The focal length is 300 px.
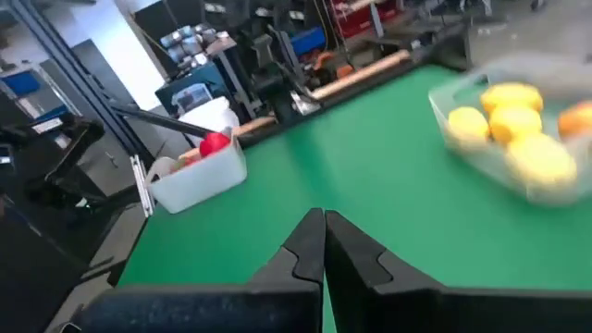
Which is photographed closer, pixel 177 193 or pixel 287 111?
pixel 177 193

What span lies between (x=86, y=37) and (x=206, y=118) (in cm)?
279.4

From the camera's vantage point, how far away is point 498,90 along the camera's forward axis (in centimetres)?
40.4

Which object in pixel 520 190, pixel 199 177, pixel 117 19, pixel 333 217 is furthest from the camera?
pixel 117 19

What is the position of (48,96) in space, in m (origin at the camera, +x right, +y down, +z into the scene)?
(-2.990, -0.872, 3.576)

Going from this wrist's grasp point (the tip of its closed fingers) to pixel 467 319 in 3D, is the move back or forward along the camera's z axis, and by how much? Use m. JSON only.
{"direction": "back", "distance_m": 0.073}

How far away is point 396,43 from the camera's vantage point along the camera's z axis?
2.106 metres

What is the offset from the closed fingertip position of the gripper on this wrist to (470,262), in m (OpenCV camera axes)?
(0.153, 0.070, 0.174)

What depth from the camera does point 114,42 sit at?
3.800m

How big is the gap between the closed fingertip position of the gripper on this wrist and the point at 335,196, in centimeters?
34.2

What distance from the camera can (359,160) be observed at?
50.2 cm

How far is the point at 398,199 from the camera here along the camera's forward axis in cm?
38.9

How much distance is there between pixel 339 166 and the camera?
0.511 m

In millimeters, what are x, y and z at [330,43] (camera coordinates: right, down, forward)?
(412, -1555, 3722)

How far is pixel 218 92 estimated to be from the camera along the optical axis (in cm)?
264.1

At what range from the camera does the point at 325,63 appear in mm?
2197

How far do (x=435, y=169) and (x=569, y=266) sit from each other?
18.3cm

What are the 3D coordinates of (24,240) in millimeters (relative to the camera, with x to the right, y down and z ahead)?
(-1870, 485, 2041)

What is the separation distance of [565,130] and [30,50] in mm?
4998

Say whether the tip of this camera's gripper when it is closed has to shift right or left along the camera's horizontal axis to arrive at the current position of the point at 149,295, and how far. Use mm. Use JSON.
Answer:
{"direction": "left", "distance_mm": 28}

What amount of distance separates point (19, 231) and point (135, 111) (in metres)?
2.139

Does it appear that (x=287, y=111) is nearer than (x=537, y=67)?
No

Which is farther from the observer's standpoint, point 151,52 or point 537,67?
point 151,52

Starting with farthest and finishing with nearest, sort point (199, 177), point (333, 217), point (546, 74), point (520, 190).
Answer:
point (199, 177), point (546, 74), point (520, 190), point (333, 217)

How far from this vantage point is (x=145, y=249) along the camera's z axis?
54.0 centimetres

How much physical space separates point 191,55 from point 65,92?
2080 millimetres

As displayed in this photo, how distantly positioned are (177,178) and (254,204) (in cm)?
16.5
